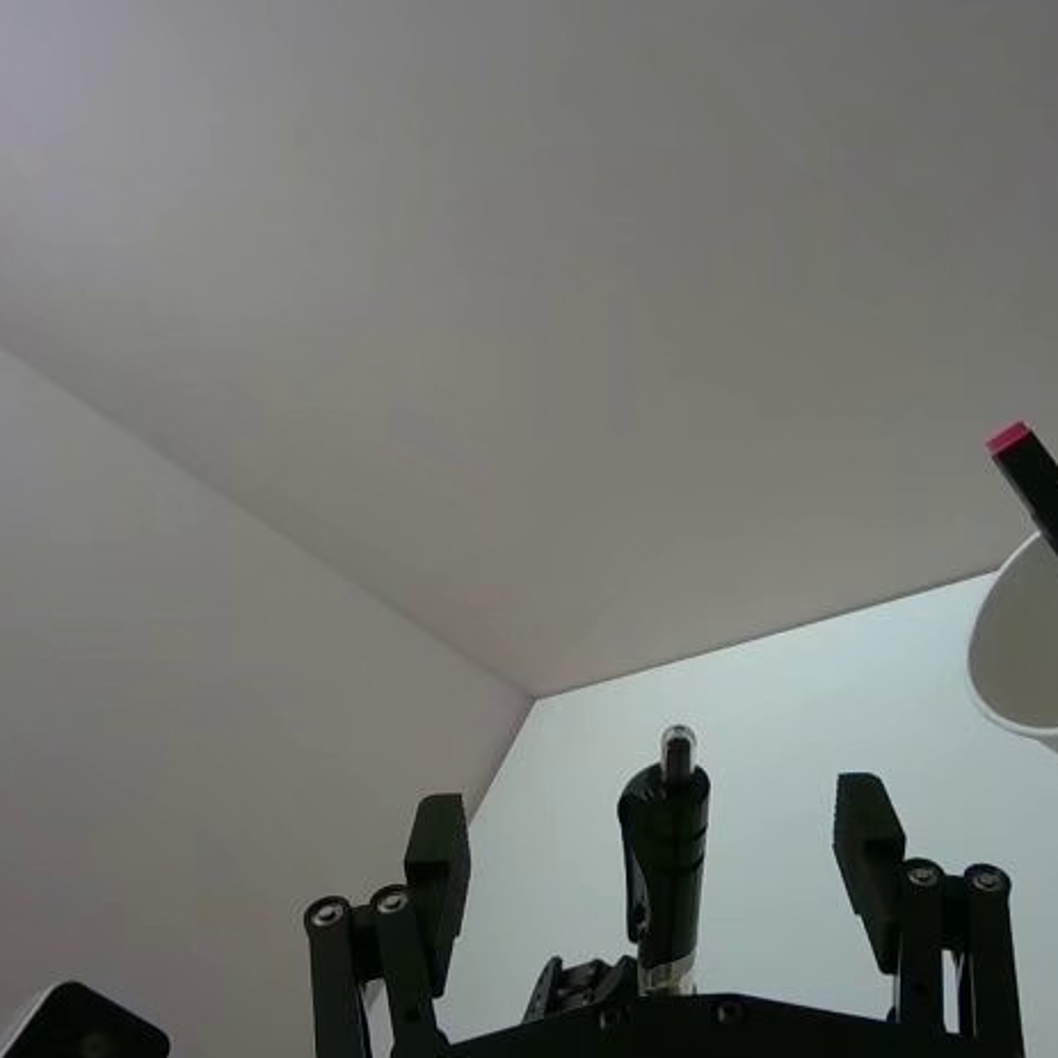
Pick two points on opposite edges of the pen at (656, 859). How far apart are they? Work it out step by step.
Physical span ≈ 1.6 cm
Edge pixels: (624, 859), (704, 859)
Span in pixels = 704 - 624 = 80 px
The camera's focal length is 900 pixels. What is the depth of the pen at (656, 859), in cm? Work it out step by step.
Depth = focal length · physical span / span in pixels = 900 · 1.6 / 80 = 18.0 cm
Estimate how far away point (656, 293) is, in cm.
43.4
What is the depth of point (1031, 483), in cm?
29.4
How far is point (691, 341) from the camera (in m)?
0.45
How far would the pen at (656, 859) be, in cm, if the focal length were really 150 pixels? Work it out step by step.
Depth = focal length · physical span / span in pixels = 150 · 1.6 / 80 = 3.0 cm
